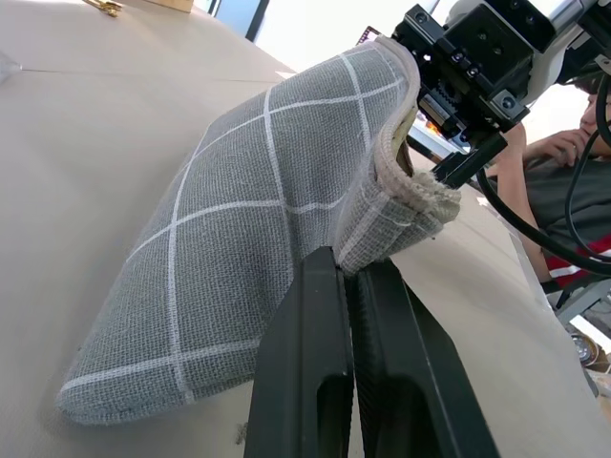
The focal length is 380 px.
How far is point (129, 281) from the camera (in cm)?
10.6
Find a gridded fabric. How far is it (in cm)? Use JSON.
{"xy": [293, 174], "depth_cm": 11.4}
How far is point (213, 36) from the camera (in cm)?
51.2
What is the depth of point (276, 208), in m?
0.107
